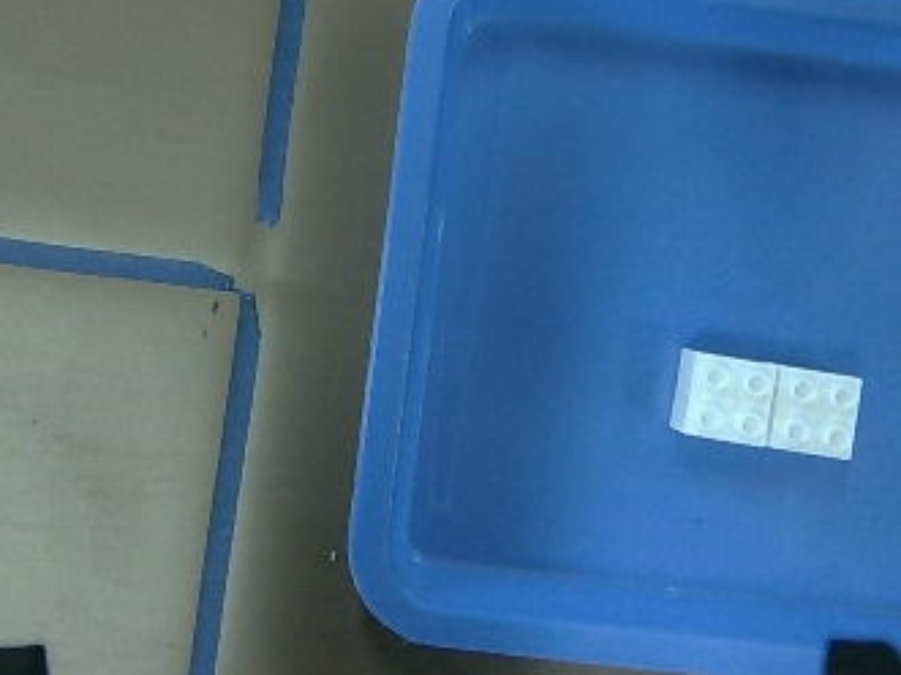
Length of the white four-stud block at pixel [739, 401] in inches?
2.7
Exceeds 2 in in width: the white four-stud block at pixel [739, 401]?
No.
Depth to the white four-stud block at pixel [739, 401], please. In inches, please.
18.4
